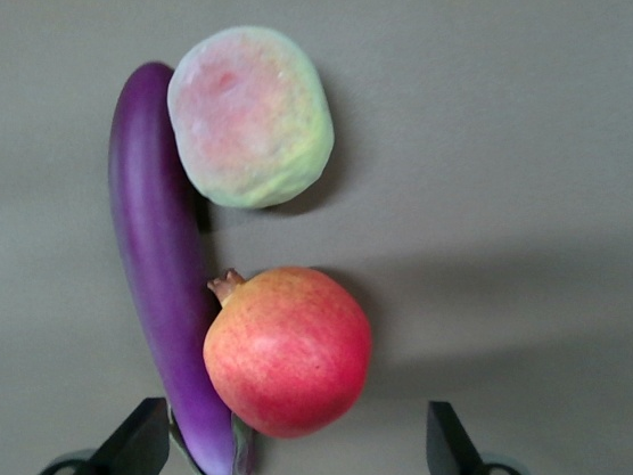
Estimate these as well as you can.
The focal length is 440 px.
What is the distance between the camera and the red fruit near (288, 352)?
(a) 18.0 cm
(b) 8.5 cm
a
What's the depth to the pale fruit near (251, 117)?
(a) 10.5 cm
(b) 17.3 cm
b
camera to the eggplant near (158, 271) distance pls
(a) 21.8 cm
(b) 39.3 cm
a
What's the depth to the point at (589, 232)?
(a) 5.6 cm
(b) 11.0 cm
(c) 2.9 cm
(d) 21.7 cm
d
